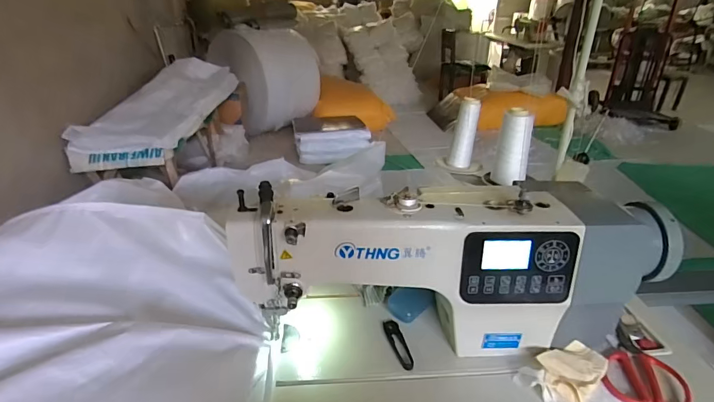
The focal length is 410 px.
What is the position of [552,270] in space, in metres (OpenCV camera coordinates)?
(0.258, 0.091, 0.537)

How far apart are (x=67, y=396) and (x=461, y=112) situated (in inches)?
35.77

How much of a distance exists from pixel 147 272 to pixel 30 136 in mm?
1674

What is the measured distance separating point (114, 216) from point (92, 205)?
2.21 inches

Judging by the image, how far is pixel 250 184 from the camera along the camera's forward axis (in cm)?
234.7

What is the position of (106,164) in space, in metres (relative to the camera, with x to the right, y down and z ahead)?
(-1.297, -0.191, 2.112)

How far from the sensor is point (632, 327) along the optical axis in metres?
0.67

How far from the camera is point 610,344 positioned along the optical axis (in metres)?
0.64

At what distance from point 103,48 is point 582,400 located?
2.70 meters

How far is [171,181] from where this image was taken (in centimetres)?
216.1

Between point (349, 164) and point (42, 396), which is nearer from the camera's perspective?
point (42, 396)

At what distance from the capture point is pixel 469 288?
1.779 feet

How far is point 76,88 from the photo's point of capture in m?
2.11

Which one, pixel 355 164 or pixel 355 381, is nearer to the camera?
pixel 355 381

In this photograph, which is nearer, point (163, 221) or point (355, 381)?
point (355, 381)

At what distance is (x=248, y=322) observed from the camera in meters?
0.65

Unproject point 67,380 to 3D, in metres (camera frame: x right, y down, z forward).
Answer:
(-0.342, 0.211, 0.480)

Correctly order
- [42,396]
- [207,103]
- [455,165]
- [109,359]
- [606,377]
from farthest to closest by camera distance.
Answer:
[207,103] > [455,165] > [606,377] > [109,359] > [42,396]

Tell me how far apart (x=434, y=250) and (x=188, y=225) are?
1.401 feet

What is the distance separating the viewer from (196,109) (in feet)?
8.14

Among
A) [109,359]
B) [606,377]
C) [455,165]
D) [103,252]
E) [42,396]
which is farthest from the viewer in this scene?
[455,165]

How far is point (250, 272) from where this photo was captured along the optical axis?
53.3cm

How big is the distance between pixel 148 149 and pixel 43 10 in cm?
73.6
